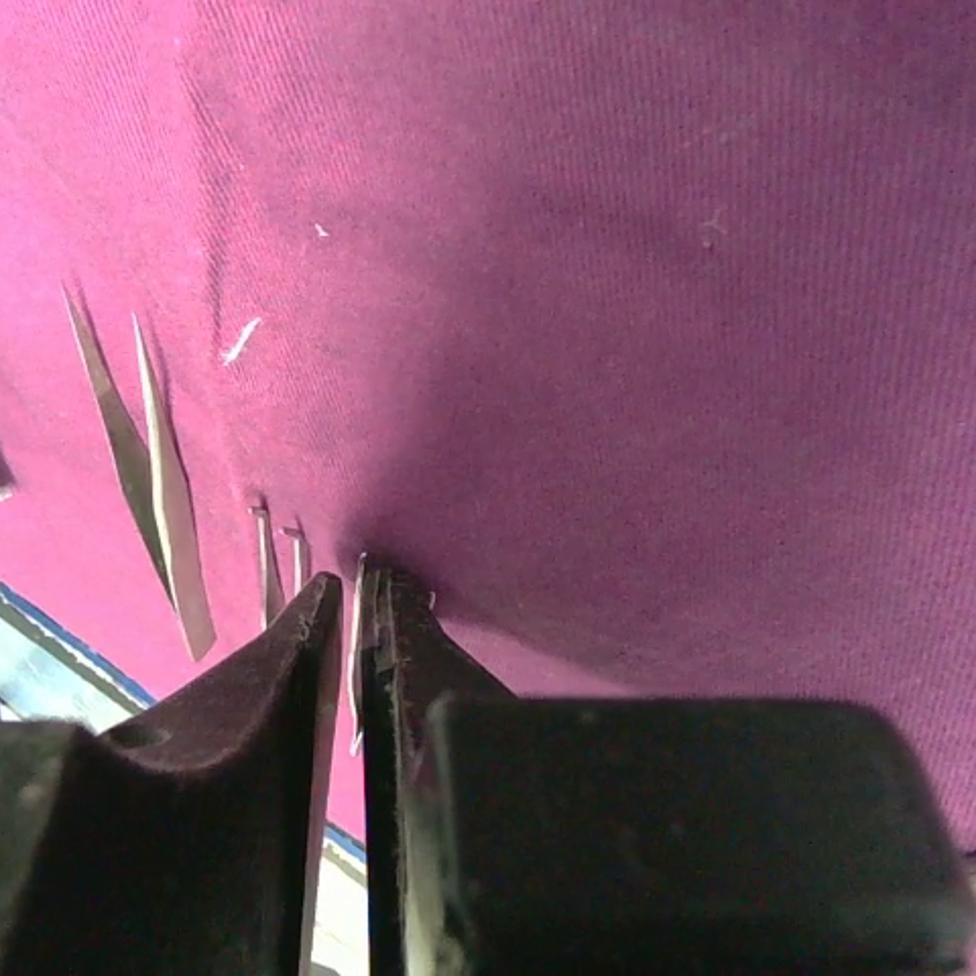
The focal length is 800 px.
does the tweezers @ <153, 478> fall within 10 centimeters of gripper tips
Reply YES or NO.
YES
